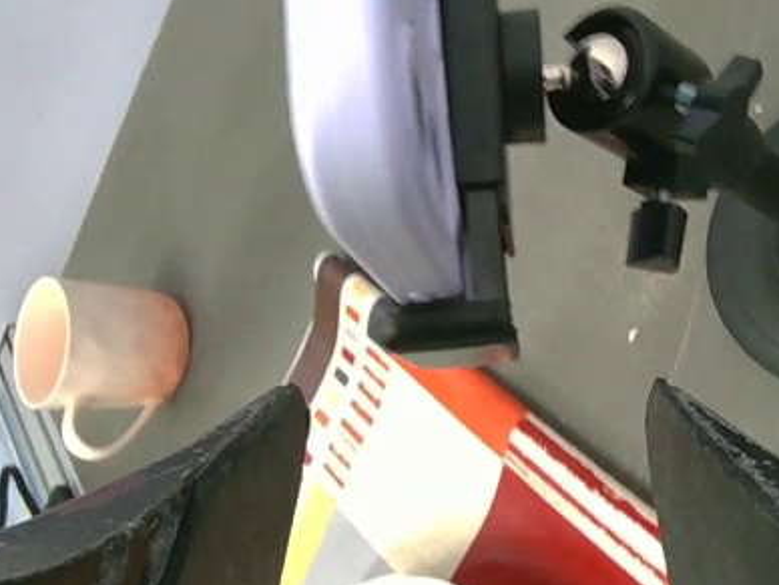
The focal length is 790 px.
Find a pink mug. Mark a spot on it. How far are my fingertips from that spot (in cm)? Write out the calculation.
Where the fingertips would meet: at (477, 403), depth: about 14.9 cm
Pink mug: at (99, 344), depth: about 51.1 cm
Forward = object depth - fingertip depth = 51.1 - 14.9 = 36.2 cm
Right of the fingertips: about -25.7 cm
Down from the fingertips: about 1.2 cm
Distance = sqrt(forward^2 + right^2 + down^2) = sqrt(36.2^2 + (-25.7)^2 + 1.2^2) = 44.4 cm
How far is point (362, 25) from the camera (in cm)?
9.5
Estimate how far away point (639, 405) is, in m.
0.337
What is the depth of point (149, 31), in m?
0.696
